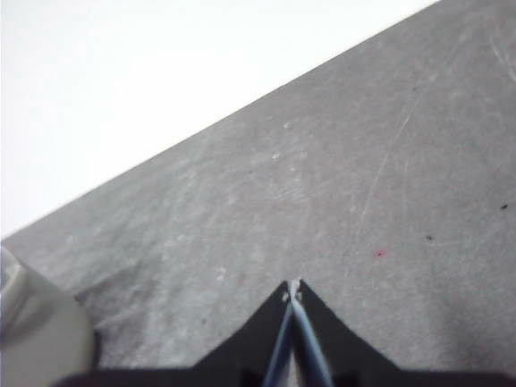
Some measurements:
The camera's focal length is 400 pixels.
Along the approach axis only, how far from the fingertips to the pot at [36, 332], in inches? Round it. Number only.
5
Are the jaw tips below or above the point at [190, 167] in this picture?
Below
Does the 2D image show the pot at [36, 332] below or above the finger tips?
Below
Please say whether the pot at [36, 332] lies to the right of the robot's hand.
No
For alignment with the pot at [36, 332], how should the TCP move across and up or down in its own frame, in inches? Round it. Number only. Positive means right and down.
[-8, 5]
